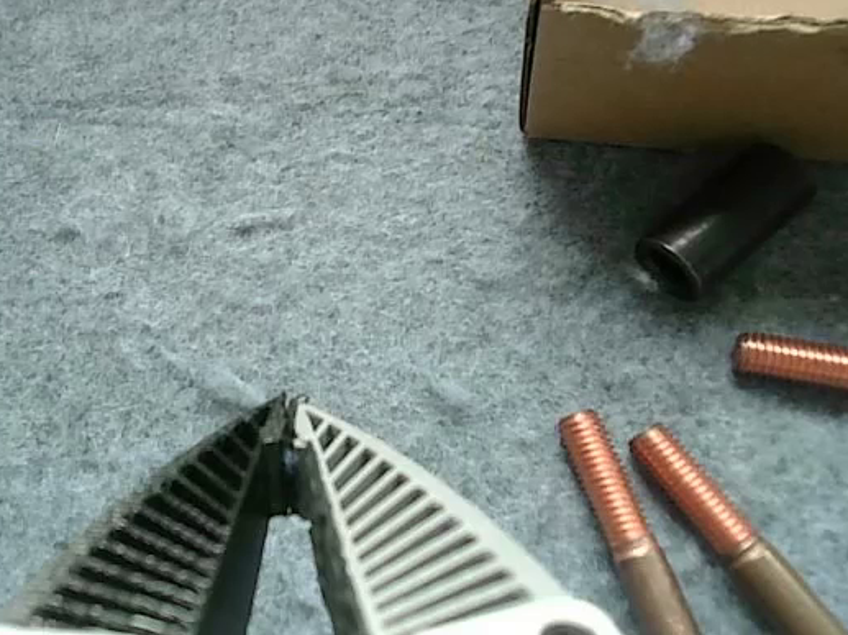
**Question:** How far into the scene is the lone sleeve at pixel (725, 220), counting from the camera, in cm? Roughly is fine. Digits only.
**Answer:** 16

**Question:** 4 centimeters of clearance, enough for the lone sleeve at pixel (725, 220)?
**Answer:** yep

